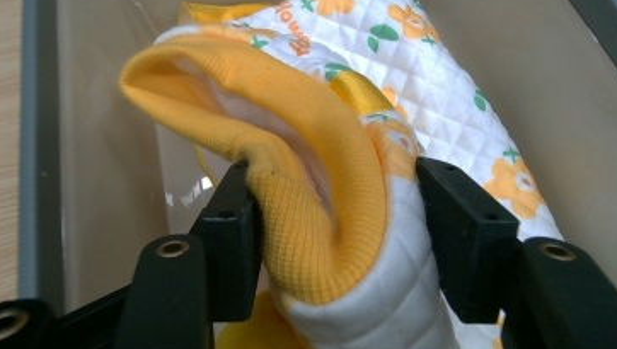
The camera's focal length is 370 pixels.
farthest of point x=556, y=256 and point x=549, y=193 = Point x=549, y=193
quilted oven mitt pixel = x=421, y=70
